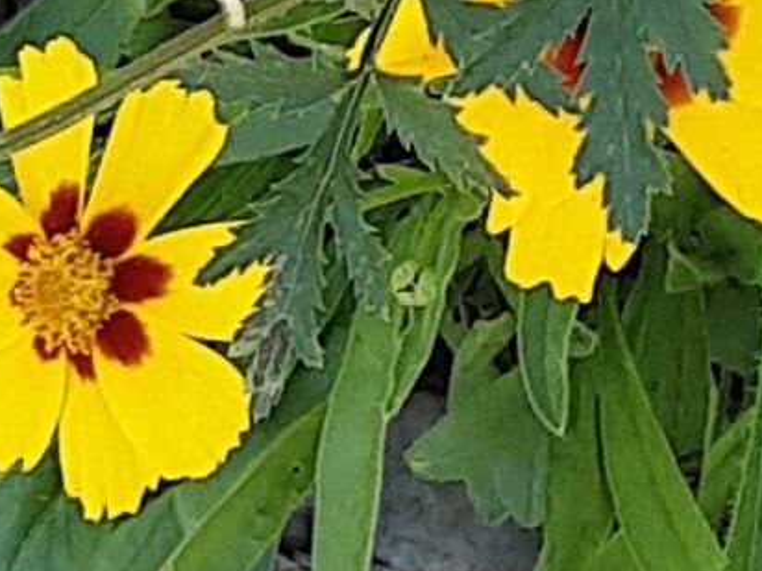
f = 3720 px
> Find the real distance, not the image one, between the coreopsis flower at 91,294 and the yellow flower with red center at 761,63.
A string stretched from the coreopsis flower at 91,294 to the yellow flower with red center at 761,63 would measure 7.5 centimetres.
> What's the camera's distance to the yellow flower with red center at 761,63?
The yellow flower with red center at 761,63 appears at a camera distance of 34.1 centimetres.
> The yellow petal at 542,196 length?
Physically, the yellow petal at 542,196 is about 2.1 centimetres in length.
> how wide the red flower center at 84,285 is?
To grasp the red flower center at 84,285, the gripper must open about 1.6 centimetres.
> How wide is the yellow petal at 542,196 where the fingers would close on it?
To fit around the yellow petal at 542,196, the fingers should spread 1.1 centimetres.
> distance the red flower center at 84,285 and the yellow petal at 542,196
The red flower center at 84,285 and the yellow petal at 542,196 sit about 5.5 centimetres from each other.
